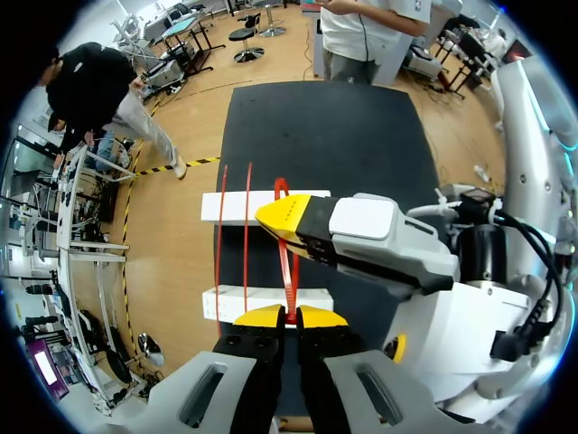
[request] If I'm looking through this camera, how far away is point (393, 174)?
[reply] 0.492 meters
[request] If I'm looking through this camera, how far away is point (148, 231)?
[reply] 1.328 meters
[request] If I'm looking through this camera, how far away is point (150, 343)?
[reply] 1.179 meters
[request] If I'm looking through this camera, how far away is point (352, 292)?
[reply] 0.456 meters
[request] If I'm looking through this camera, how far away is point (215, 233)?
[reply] 0.497 meters
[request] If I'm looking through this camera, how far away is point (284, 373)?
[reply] 0.428 meters
